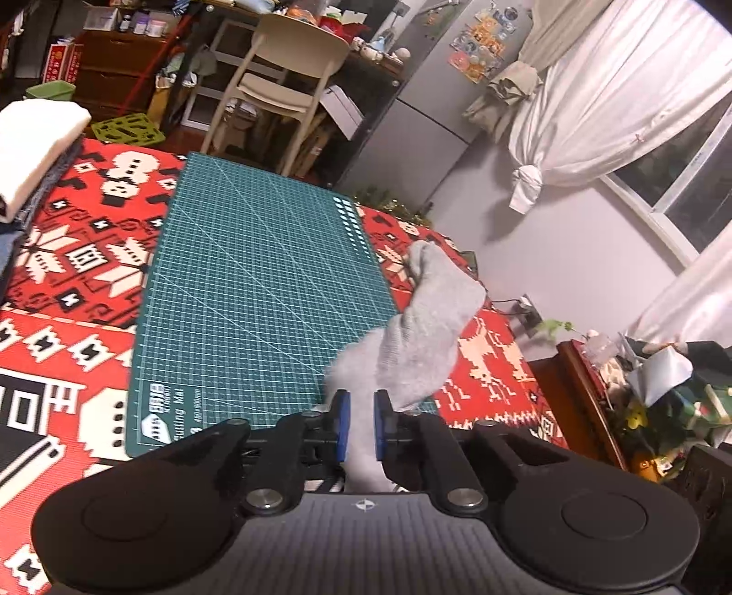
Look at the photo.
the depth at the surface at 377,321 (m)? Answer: It's about 0.408 meters away.
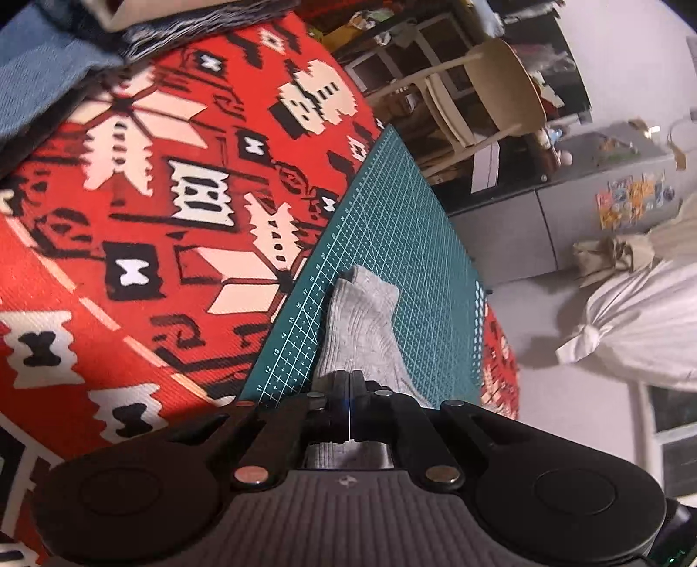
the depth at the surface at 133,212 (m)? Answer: It's about 0.109 meters away.
